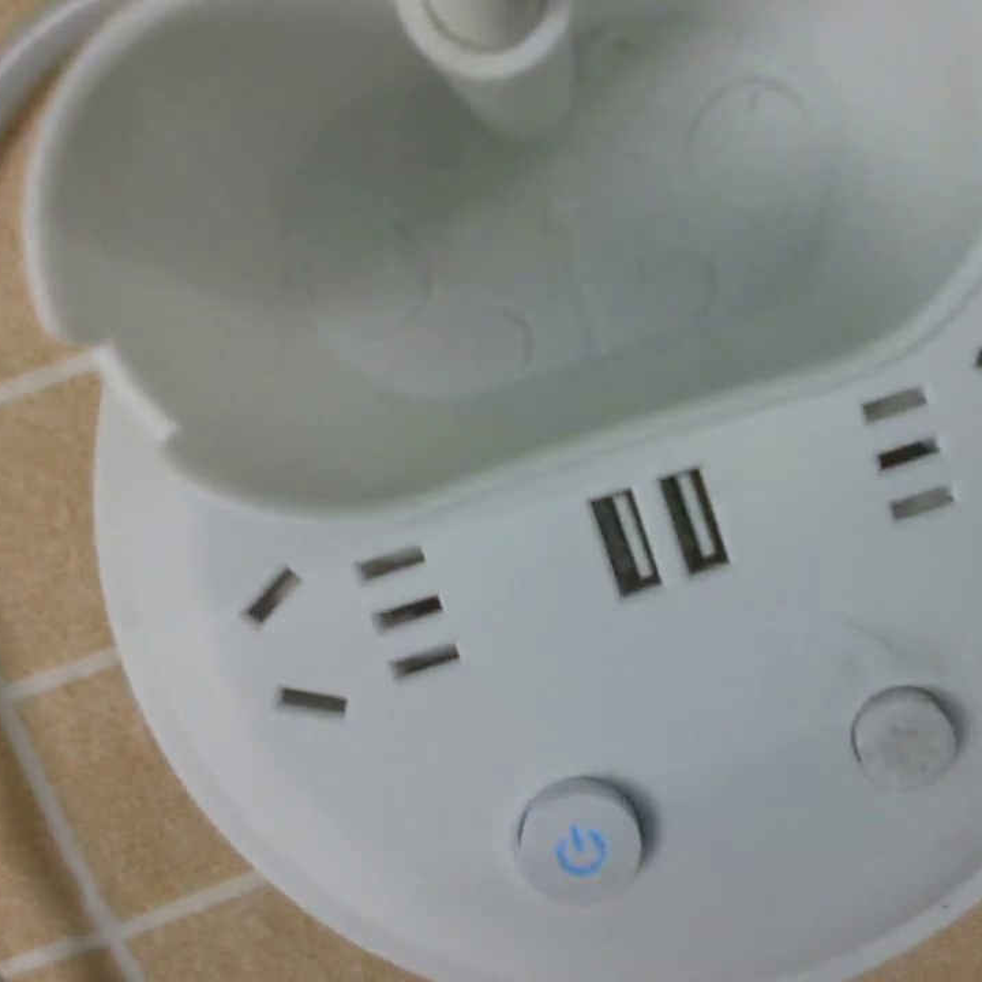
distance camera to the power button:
0.16 metres
